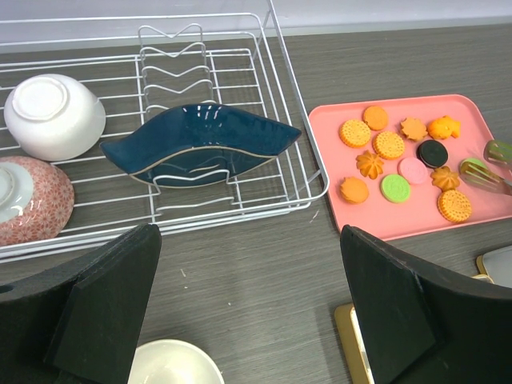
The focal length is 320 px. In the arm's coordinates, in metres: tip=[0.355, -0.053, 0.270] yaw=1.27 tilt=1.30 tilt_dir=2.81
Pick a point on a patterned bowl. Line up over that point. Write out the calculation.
Patterned bowl: pixel (36, 190)
Where the gripper would land: (228, 294)
Offset right in the image ≈ -0.209 m
Offset up in the image ≈ 0.095 m
Image right, in the arm's axes = (cos(yaw), sin(yaw)) = (cos(1.27), sin(1.27)) = (0.296, 0.955)
Image up, in the arm's axes = (-sin(yaw), cos(yaw)) = (-0.955, 0.296)
Move = offset right × image right + offset up × image up = -0.209 × (0.296, 0.955) + 0.095 × (-0.955, 0.296) = (-0.153, -0.171) m
New position = tip + move = (0.355, -0.053) + (-0.153, -0.171) = (0.202, -0.224) m
Length of the move = √((-0.153)² + (-0.171)²) = 0.229 m
Lined up already (within 0.02 m)? 0.229 ≥ 0.02, so no
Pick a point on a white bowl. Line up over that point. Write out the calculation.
White bowl: pixel (54, 116)
Where the gripper would land: (228, 294)
Offset right in the image ≈ -0.202 m
Offset up in the image ≈ 0.176 m
Image right, in the arm's axes = (cos(yaw), sin(yaw)) = (cos(1.27), sin(1.27)) = (0.296, 0.955)
Image up, in the arm's axes = (-sin(yaw), cos(yaw)) = (-0.955, 0.296)
Move = offset right × image right + offset up × image up = -0.202 × (0.296, 0.955) + 0.176 × (-0.955, 0.296) = (-0.228, -0.141) m
New position = tip + move = (0.355, -0.053) + (-0.228, -0.141) = (0.127, -0.194) m
Length of the move = √((-0.228)² + (-0.141)²) = 0.268 m
Lined up already (within 0.02 m)? 0.268 ≥ 0.02, so no
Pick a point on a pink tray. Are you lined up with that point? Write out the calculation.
Pink tray: pixel (388, 220)
Where the gripper would land: (228, 294)
Offset right in the image ≈ 0.221 m
Offset up in the image ≈ 0.101 m
Image right, in the arm's axes = (cos(yaw), sin(yaw)) = (cos(1.27), sin(1.27)) = (0.296, 0.955)
Image up, in the arm's axes = (-sin(yaw), cos(yaw)) = (-0.955, 0.296)
Move = offset right × image right + offset up × image up = 0.221 × (0.296, 0.955) + 0.101 × (-0.955, 0.296) = (-0.031, 0.241) m
New position = tip + move = (0.355, -0.053) + (-0.031, 0.241) = (0.324, 0.188) m
Length of the move = √((-0.031)² + 0.241²) = 0.243 m
Lined up (within 0.02 m)? 0.243 ≥ 0.02, so no
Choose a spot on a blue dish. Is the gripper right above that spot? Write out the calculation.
Blue dish: pixel (190, 142)
Where the gripper would land: (228, 294)
Offset right in the image ≈ -0.045 m
Offset up in the image ≈ 0.122 m
Image right, in the arm's axes = (cos(yaw), sin(yaw)) = (cos(1.27), sin(1.27)) = (0.296, 0.955)
Image up, in the arm's axes = (-sin(yaw), cos(yaw)) = (-0.955, 0.296)
Move = offset right × image right + offset up × image up = -0.045 × (0.296, 0.955) + 0.122 × (-0.955, 0.296) = (-0.130, -0.007) m
New position = tip + move = (0.355, -0.053) + (-0.130, -0.007) = (0.225, -0.060) m
Length of the move = √((-0.130)² + (-0.007)²) = 0.130 m
Lined up (within 0.02 m)? 0.130 ≥ 0.02, so no
